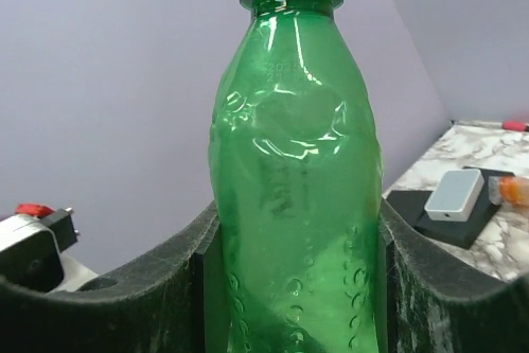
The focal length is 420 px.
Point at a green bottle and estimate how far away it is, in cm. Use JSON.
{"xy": [295, 154], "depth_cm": 10.8}
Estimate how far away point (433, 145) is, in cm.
93.6
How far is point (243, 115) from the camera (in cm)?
11.0
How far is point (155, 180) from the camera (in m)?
0.698
